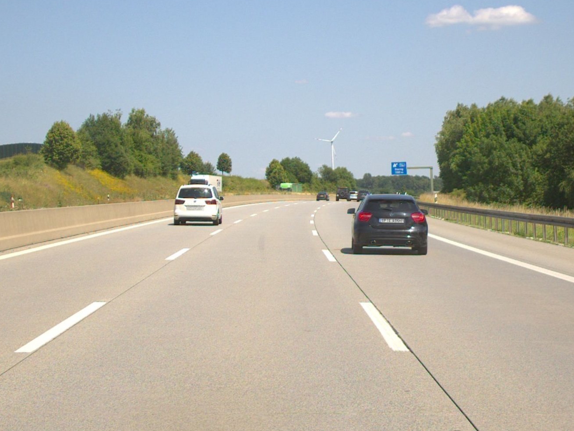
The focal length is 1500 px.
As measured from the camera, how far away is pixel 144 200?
6460 centimetres

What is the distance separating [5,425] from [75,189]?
39178 millimetres

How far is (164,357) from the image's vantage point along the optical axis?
13498 millimetres

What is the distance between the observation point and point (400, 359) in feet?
43.5

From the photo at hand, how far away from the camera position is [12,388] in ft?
37.4

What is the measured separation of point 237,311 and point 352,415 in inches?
330

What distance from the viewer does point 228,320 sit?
1709cm

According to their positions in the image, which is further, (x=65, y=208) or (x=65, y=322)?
(x=65, y=208)

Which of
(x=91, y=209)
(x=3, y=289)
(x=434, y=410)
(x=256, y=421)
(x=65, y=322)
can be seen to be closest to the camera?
(x=256, y=421)

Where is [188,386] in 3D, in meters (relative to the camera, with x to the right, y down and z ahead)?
(-0.75, 1.29, 11.42)

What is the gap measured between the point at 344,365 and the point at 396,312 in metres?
5.74

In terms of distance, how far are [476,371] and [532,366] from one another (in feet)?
2.10

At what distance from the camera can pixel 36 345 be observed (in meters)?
14.2

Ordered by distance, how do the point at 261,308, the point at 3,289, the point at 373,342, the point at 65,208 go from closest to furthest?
1. the point at 373,342
2. the point at 261,308
3. the point at 3,289
4. the point at 65,208

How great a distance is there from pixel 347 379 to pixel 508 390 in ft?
4.48

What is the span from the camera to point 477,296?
68.4 feet

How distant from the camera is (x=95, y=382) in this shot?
11.6 m

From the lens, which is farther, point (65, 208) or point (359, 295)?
point (65, 208)

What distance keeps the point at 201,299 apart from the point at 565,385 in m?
8.99

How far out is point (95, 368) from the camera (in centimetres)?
1249

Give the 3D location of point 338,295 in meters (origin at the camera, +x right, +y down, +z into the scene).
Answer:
(0.72, 1.11, 21.04)

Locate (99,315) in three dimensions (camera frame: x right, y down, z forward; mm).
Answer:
(-2183, 1159, 17526)

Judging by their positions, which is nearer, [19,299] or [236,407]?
[236,407]
